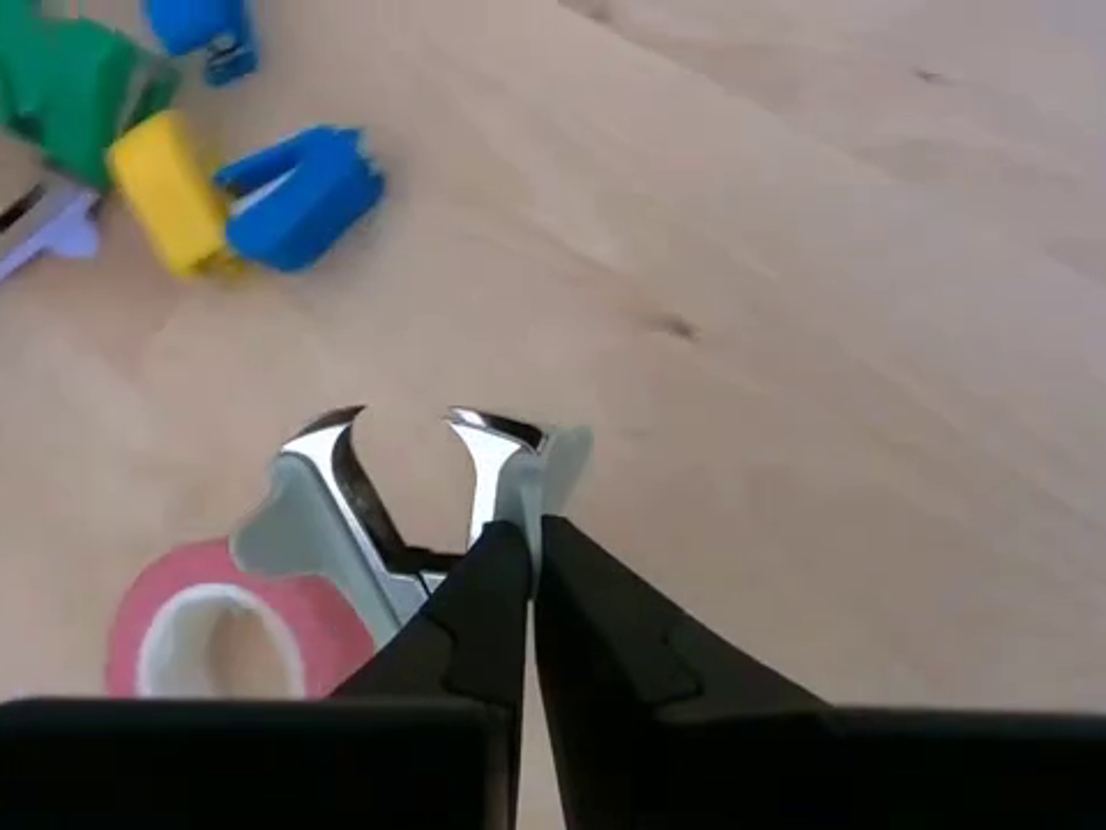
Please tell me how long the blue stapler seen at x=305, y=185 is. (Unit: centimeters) about 3.8 cm
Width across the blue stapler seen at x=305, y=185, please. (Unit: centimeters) about 2.7 cm
